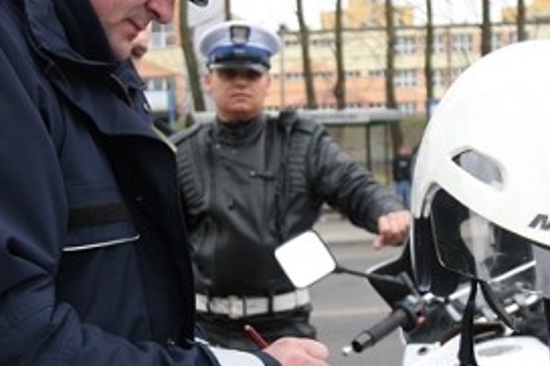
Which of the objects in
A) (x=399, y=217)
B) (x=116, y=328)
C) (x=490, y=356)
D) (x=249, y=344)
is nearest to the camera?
(x=116, y=328)

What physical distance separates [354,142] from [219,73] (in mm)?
22200

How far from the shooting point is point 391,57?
95.5 ft

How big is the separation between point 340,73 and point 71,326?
26991mm

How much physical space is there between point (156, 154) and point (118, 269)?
19 centimetres

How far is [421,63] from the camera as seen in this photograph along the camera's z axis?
33.0 meters

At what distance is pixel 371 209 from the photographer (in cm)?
353

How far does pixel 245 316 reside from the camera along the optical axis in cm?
386

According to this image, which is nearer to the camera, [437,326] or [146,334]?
[146,334]

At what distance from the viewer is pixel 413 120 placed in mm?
27802

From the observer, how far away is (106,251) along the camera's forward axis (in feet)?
4.93

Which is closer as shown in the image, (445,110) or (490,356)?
(445,110)

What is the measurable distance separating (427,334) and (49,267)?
1672 millimetres

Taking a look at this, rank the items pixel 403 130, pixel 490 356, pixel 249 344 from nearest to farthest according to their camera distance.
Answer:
1. pixel 490 356
2. pixel 249 344
3. pixel 403 130

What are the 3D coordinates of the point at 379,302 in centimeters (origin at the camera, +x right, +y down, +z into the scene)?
(115, 132, 1105)

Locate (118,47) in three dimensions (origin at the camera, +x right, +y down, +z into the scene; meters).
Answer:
(-0.24, -0.21, 1.61)

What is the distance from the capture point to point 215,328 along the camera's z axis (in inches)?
154

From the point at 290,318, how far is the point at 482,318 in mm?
1378

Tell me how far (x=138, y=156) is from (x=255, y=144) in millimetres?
2391

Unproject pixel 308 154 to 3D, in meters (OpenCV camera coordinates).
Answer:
(0.13, -0.11, 3.90)

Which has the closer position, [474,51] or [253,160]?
[253,160]

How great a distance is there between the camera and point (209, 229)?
386 centimetres

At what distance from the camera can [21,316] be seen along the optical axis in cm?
124
